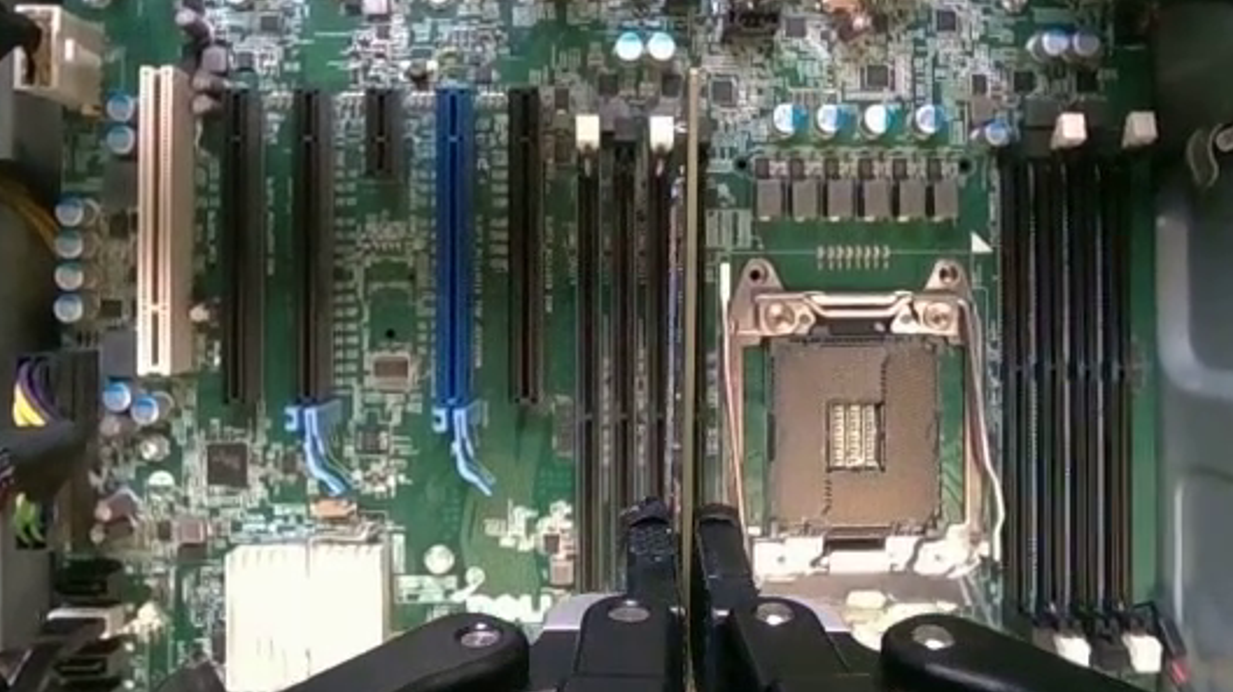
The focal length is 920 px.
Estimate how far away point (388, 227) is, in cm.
26.7
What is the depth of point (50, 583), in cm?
25.7
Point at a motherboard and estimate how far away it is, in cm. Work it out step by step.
Location: (464, 255)
Edges: (61, 327), (1151, 240)
Apparent size = √((1151 - 61)² + (327 - 240)²) = 1093 px
Real size ≈ 32.1 cm
Distance from the camera = focal length × real size / apparent size = 920 × 32.1 / 1093 = 27.0 cm
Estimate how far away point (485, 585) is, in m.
0.27
